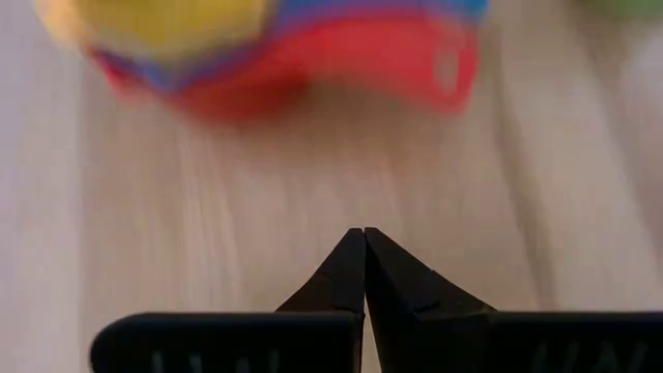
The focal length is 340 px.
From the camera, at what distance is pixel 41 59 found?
0.548 ft

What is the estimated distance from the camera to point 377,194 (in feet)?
0.469

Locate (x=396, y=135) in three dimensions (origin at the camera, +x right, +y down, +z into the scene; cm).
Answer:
(2.7, -2.4, 14.8)

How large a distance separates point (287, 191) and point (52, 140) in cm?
11.7

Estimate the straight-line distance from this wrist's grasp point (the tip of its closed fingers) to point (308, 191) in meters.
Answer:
0.045

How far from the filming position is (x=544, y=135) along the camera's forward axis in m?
0.144

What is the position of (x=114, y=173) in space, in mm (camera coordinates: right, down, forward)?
(-101, -7, 152)

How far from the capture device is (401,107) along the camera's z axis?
150 mm

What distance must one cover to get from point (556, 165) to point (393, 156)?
69 mm

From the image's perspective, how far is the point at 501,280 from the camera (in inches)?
5.23

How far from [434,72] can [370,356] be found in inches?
4.92

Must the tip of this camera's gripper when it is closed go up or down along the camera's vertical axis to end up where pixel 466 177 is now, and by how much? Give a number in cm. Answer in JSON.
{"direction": "up", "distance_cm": 2.4}

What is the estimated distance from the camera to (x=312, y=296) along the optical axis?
63mm

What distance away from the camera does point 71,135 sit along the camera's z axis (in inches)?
6.20

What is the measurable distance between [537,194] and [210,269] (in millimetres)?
140

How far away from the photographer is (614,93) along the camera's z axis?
5.72 inches

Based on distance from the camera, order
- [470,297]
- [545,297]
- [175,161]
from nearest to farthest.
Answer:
[470,297] < [545,297] < [175,161]

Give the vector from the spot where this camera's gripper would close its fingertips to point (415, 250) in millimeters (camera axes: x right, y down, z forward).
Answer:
(23, 6, 28)

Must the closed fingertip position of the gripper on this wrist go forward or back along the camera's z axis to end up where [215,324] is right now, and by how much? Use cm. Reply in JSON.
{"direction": "back", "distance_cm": 7.5}

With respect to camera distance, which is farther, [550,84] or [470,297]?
[550,84]

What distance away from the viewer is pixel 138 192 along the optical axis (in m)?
0.150

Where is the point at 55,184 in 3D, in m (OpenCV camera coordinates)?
(-0.129, -0.002, 0.153)

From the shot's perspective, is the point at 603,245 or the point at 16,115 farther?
the point at 16,115

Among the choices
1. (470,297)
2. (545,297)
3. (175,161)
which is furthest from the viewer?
(175,161)

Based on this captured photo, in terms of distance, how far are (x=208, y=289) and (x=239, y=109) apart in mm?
80

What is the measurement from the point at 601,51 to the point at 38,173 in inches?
10.41

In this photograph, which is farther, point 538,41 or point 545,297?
point 538,41
